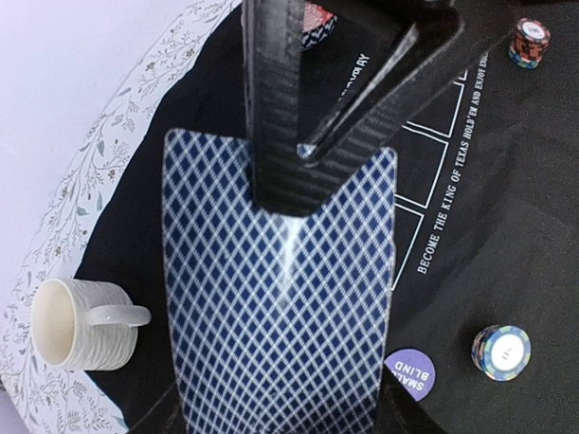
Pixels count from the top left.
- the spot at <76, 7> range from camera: 315 millimetres
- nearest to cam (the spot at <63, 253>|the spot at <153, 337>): The spot at <153, 337>
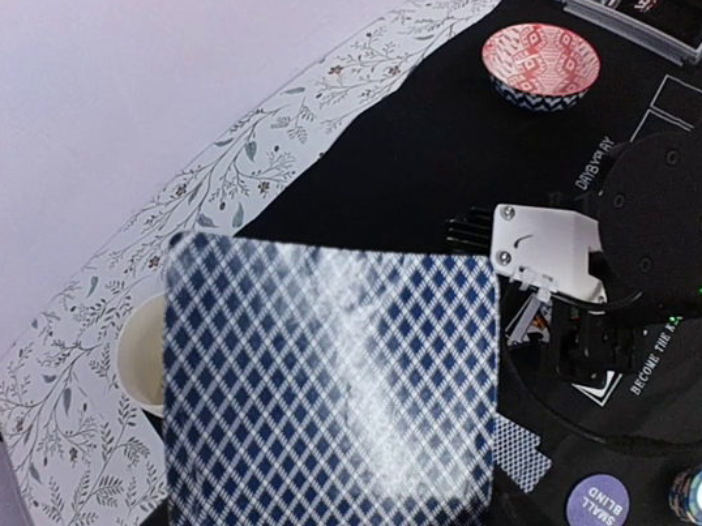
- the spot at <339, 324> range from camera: 75 millimetres
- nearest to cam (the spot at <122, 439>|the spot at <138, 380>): The spot at <138, 380>
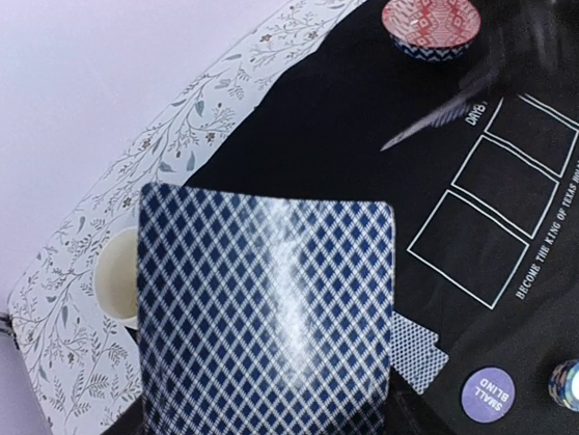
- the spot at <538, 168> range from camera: 293 millimetres
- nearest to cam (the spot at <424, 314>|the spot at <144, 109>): The spot at <424, 314>
